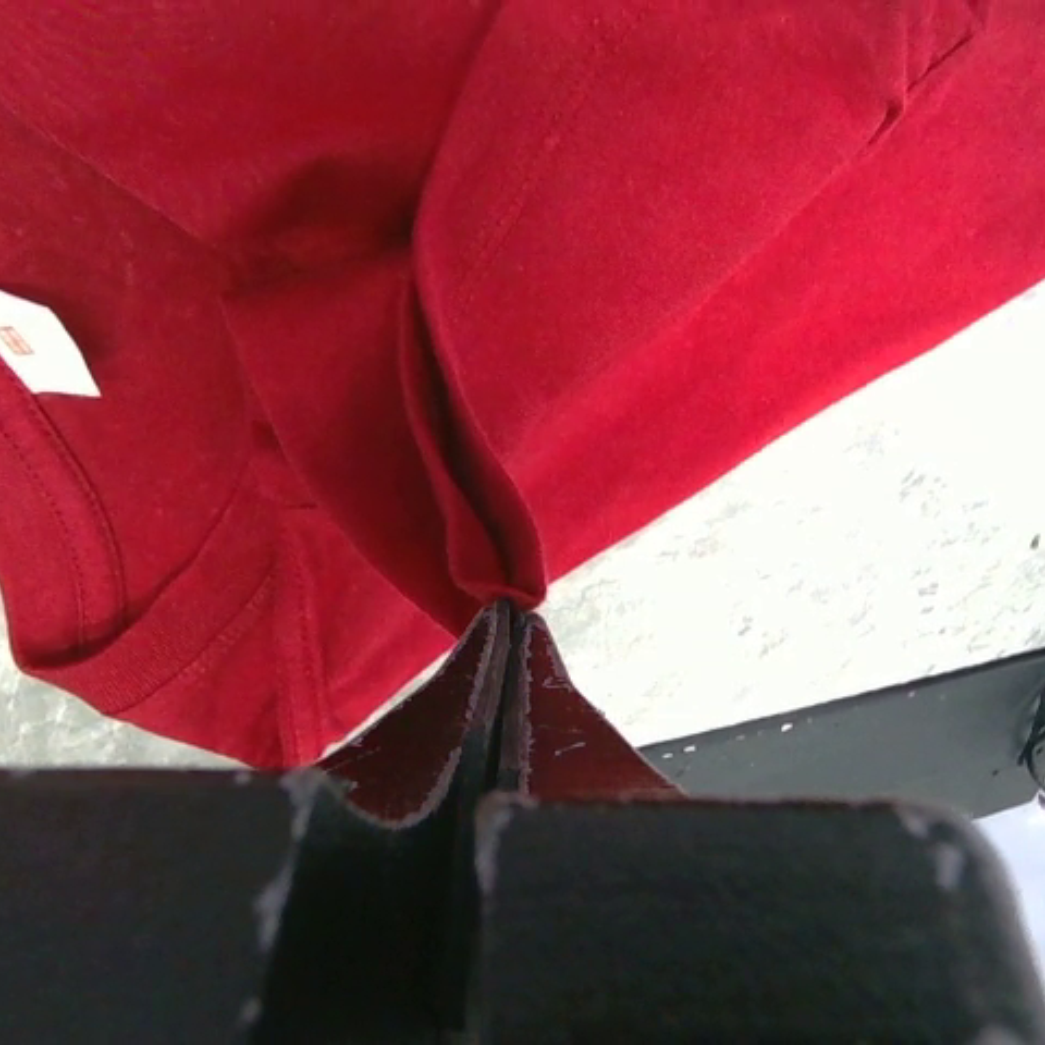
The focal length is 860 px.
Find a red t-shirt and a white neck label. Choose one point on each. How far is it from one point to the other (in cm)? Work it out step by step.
Red t-shirt: pixel (429, 288), depth ≈ 17.7 cm
White neck label: pixel (22, 332), depth ≈ 17.1 cm
Offset across the image ≈ 8.3 cm
Depth offset = 17.7 - 17.1 = 0.6 cm
Total distance = √(offset across the image² + depth offset²) = √(8.3² + 0.6²) = 8.3 cm
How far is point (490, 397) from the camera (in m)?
0.201
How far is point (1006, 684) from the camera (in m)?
0.450
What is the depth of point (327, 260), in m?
0.183
